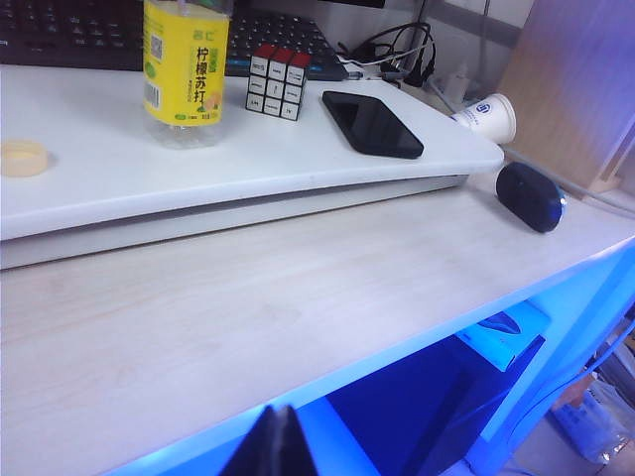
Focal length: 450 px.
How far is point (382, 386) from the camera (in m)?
0.86
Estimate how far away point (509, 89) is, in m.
0.70
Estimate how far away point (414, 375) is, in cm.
78.5
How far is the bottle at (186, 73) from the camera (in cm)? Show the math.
Real size ≈ 6.1 cm
Endpoints: (144, 73), (223, 74)
Size in the image = √((223 − 144)² + (74 − 73)²) = 79 px
Depth = focal length × real size ÷ size in the image = 450 × 6.1 ÷ 79 = 34.7 cm
